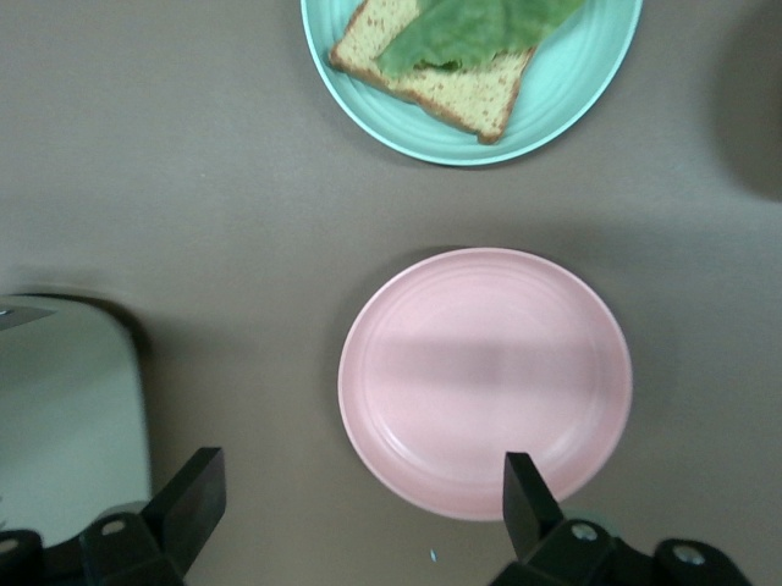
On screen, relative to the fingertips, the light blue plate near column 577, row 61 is higher.
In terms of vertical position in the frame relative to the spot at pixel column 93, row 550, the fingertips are further up.
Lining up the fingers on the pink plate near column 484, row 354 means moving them 7.5 cm right and 0.6 cm up.
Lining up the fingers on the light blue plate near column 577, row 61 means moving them 12.3 cm right and 19.7 cm up.
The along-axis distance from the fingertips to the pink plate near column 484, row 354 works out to 18.0 cm.
